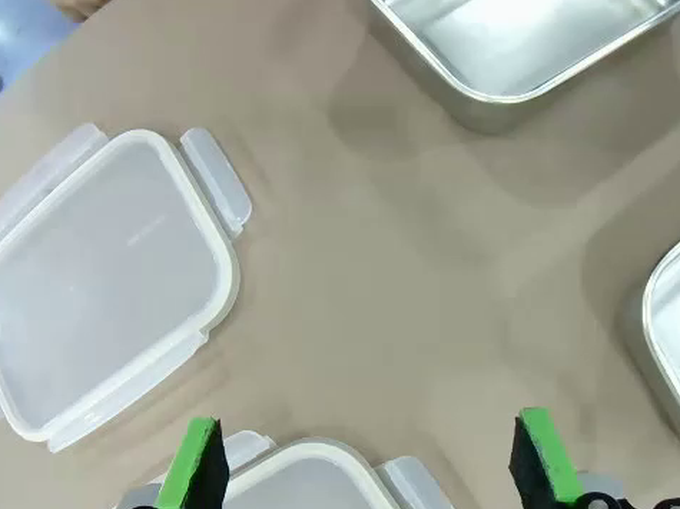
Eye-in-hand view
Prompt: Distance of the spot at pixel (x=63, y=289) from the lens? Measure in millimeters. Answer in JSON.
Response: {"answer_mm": 282}

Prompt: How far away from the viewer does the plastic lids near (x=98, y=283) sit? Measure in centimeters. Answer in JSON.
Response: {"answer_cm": 27.7}

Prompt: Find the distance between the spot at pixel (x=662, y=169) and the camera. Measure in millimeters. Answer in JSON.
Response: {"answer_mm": 240}

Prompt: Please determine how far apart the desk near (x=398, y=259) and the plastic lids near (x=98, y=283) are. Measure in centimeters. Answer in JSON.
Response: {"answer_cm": 17.1}

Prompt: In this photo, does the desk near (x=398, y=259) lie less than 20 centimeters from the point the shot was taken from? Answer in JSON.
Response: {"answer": false}

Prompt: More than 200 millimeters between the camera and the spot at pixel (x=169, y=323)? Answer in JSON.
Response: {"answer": true}

